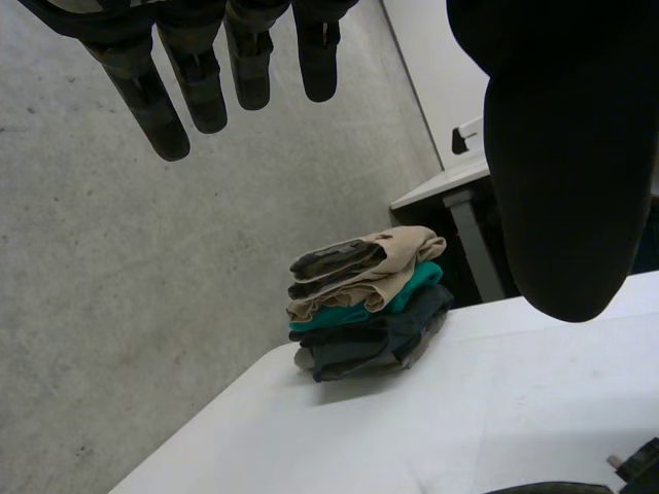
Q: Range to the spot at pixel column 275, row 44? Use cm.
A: 135.6 cm.
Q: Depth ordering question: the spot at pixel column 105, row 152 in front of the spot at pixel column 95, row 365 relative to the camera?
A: No.
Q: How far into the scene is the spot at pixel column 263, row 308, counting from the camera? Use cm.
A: 98.0 cm.
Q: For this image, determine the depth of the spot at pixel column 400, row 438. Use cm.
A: 44.2 cm.
